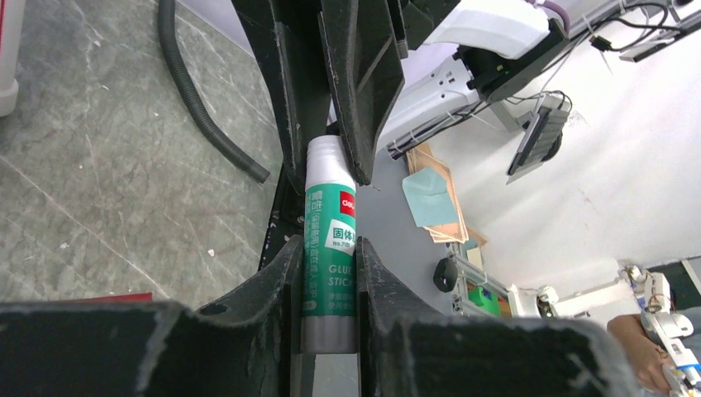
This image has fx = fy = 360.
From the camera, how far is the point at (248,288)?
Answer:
Roughly 89 mm from the viewpoint.
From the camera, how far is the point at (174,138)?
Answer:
Roughly 517 mm from the viewpoint.
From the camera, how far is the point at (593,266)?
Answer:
Roughly 2052 mm from the viewpoint.
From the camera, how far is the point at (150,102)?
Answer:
Roughly 515 mm from the viewpoint.
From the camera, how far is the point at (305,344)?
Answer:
Roughly 115 mm from the viewpoint.
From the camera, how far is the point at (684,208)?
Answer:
Roughly 1571 mm from the viewpoint.
